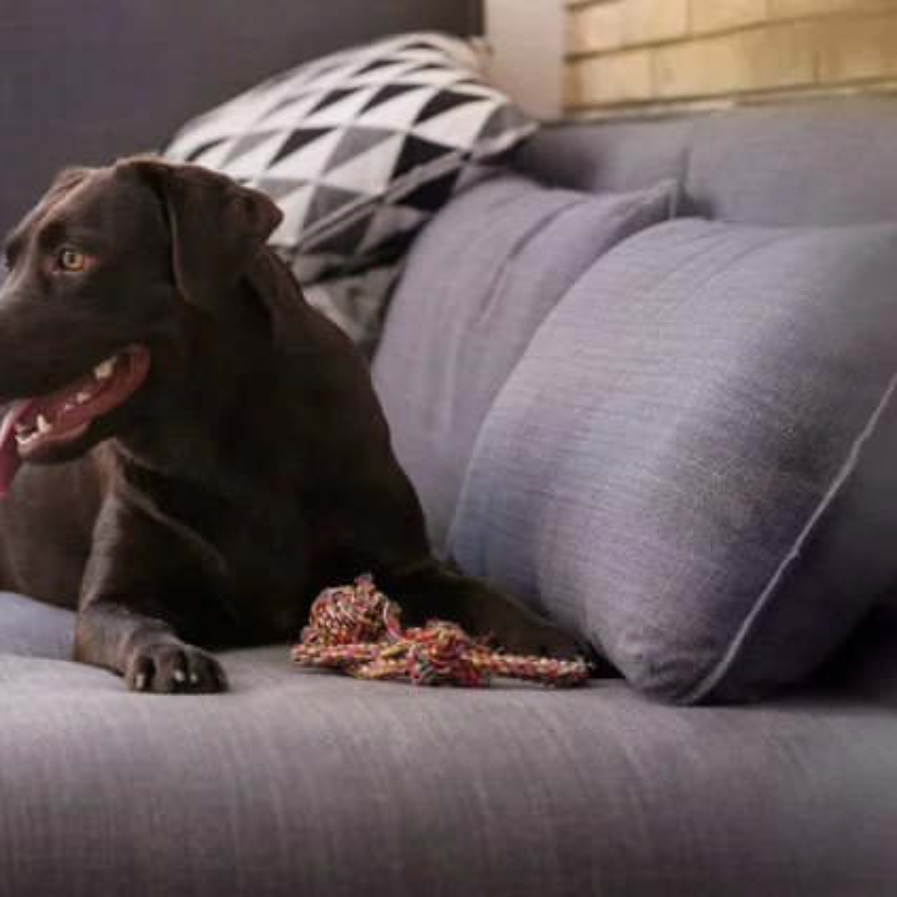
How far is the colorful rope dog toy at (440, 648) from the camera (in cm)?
235.3
